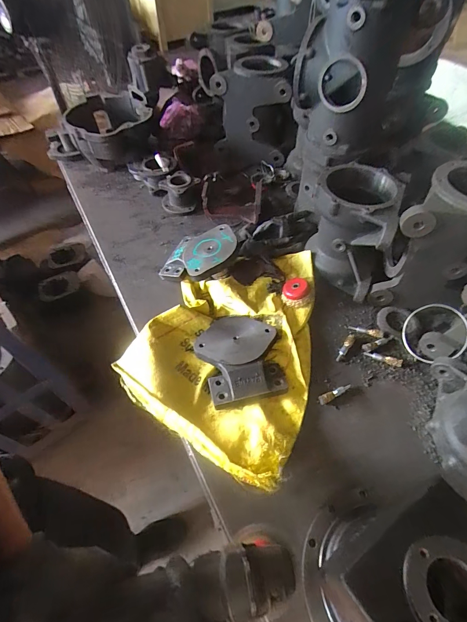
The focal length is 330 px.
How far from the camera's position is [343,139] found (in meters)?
0.664

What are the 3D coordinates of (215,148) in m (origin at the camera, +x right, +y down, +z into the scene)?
(-0.060, -0.547, 1.105)

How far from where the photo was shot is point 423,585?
12.46 inches

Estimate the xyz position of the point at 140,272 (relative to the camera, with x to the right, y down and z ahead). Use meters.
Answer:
(-0.234, -0.097, 0.825)

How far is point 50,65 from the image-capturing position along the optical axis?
167.2 centimetres

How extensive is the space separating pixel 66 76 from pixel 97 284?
1.112 m

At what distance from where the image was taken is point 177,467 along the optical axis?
45.83 inches

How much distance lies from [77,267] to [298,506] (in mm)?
1438

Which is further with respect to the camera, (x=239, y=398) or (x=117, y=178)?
(x=117, y=178)

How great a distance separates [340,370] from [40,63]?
7.062 ft

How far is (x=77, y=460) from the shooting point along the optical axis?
116.7 cm

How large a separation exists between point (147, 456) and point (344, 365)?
2.844ft

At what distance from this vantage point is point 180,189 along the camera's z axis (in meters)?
0.915

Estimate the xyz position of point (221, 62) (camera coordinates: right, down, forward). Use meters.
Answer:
(-0.041, -0.821, 1.081)

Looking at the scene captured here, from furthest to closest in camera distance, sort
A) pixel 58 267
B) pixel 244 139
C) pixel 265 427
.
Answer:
pixel 58 267
pixel 244 139
pixel 265 427

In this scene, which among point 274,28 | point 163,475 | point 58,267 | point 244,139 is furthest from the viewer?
point 58,267

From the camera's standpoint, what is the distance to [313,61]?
1.951ft

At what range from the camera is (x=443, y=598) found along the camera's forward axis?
0.400 meters

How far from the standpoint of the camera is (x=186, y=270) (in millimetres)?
768

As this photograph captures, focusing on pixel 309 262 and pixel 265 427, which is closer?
pixel 265 427

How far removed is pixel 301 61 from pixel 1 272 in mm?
1741

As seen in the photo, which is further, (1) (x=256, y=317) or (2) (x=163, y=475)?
(2) (x=163, y=475)

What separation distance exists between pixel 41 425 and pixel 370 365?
1.030m
